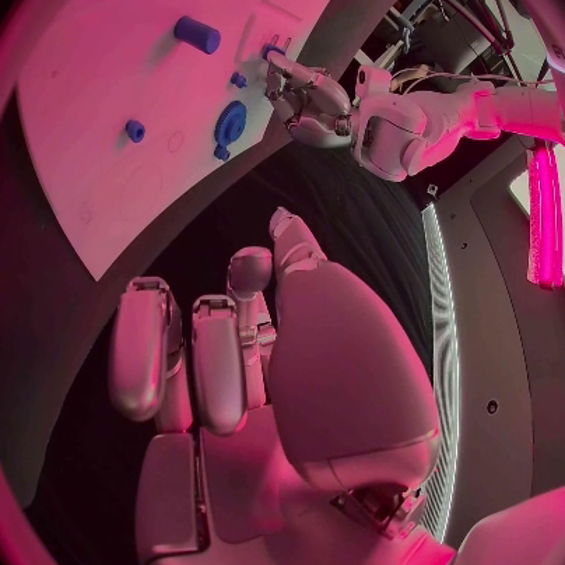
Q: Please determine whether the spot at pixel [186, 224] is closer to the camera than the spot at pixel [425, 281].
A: Yes.
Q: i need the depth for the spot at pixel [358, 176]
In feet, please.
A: About 4.9 ft.
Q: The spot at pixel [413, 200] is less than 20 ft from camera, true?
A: Yes.
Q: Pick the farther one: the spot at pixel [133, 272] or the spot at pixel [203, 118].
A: The spot at pixel [133, 272].
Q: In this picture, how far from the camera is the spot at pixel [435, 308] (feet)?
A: About 4.6 ft.
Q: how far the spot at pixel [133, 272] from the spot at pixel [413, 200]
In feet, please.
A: About 10.9 ft.
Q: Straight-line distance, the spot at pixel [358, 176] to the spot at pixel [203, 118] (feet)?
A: About 5.3 ft.
